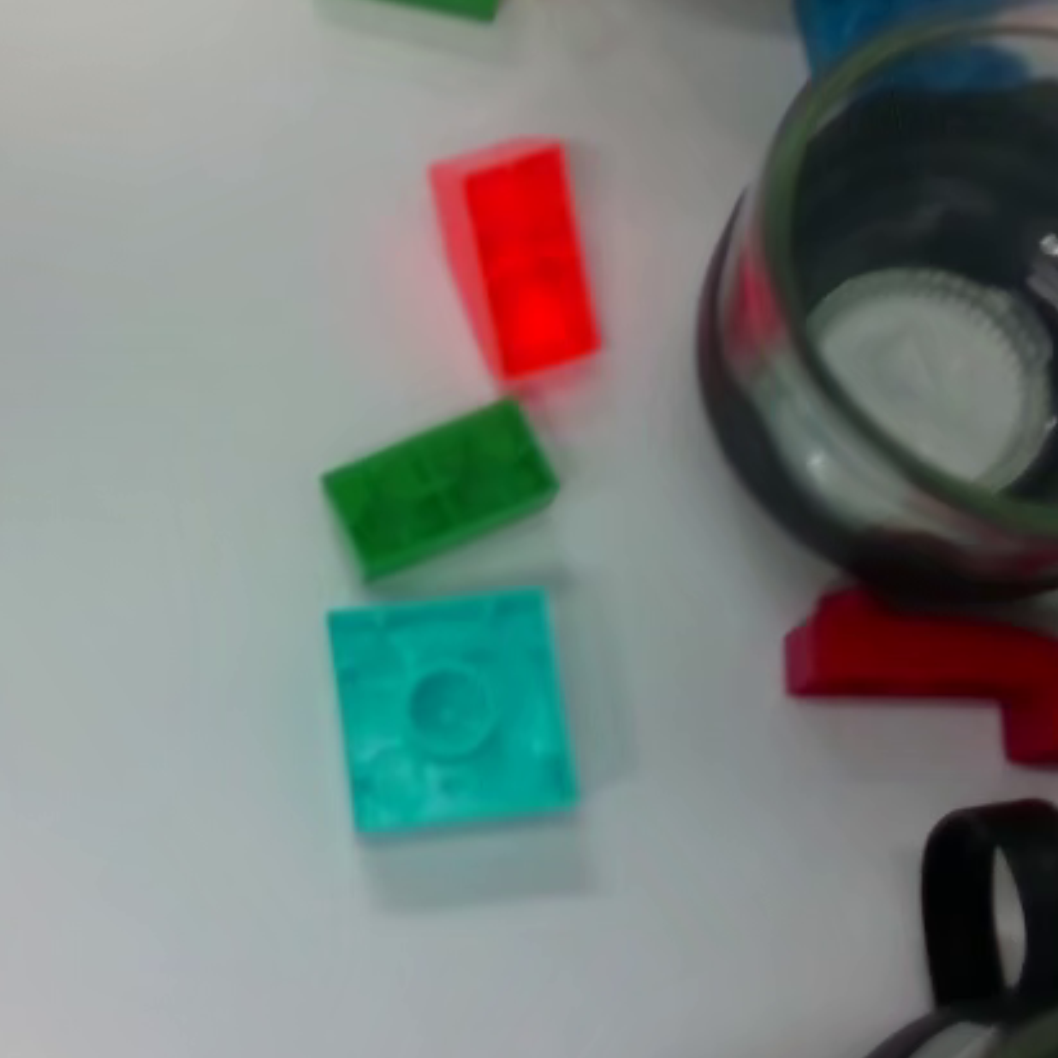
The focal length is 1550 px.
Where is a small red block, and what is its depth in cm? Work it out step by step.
Position in the image: (504, 199)
Opposite edges: (492, 149), (547, 368)
Size in the image = √((547 - 492)² + (368 - 149)²) = 226 px
Physical size ≈ 3.8 cm
Depth = focal length × physical size / size in the image = 1550 × 3.8 / 226 = 26.1 cm
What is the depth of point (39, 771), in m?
0.231
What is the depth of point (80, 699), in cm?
23.4
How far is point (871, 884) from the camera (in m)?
0.229
